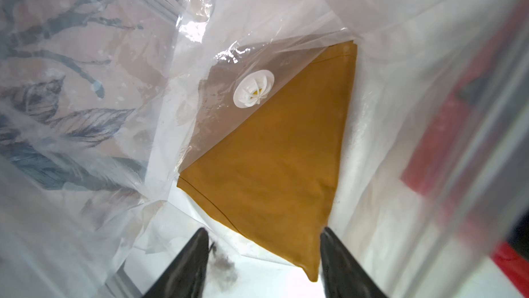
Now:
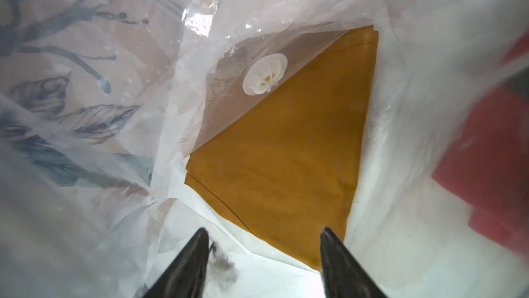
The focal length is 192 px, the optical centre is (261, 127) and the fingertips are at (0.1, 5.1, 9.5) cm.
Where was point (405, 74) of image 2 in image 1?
[381, 82]
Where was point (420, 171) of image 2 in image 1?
[390, 173]
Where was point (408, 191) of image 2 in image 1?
[380, 192]
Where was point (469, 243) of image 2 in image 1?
[431, 238]
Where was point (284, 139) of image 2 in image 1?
[271, 143]
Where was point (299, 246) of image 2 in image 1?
[284, 244]
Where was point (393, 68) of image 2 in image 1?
[370, 76]
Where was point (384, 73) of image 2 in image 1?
[362, 81]
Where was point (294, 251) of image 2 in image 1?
[279, 249]
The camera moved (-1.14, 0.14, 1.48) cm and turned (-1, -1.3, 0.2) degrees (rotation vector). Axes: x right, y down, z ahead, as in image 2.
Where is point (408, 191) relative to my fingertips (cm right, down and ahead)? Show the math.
In image 1: (380, 192)
Lens distortion: small
Corrected for the turn = (380, 192) rotated by (1, 1.3, -0.2) degrees = (386, 189)
Parallax in x = 386 - 408 = -22 px
Pixels from centre = 386 - 261 = 125 px
Depth = (focal length × move right - pixels from centre × move ahead) / parallax = (192 × (-1.14) - 125 × 1.48) / (-22) = (-218.88 - 185) / (-22) = -403.88 / (-22) = 18.4 cm
Right of the camera ≈ 14.2 cm
Down from the camera ≈ 5.8 cm
Offset = (right, down, depth) - fingertips = (14.2, 5.8, 18.4) - (0.1, 5.1, 9.5) = (14.1, 0.7, 8.9) cm
If I closed now, would that point be between the fingertips? no
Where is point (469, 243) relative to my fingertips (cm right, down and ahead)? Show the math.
In image 1: (431, 238)
Lens distortion: small
Corrected for the turn = (431, 238) rotated by (1, 1.3, -0.2) degrees = (438, 235)
Parallax in x = 438 - 469 = -31 px
Pixels from centre = 438 - 261 = 177 px
Depth = (focal length × move right - pixels from centre × move ahead) / parallax = (192 × (-1.14) - 177 × 1.48) / (-31) = (-218.88 - 261.96) / (-31) = -480.84 / (-31) = 15.5 cm
Right of the camera ≈ 16.8 cm
Down from the camera ≈ 8.8 cm
Offset = (right, down, depth) - fingertips = (16.8, 8.8, 15.5) - (0.1, 5.1, 9.5) = (16.7, 3.7, 6.0) cm
If I closed now, would that point be between the fingertips? no
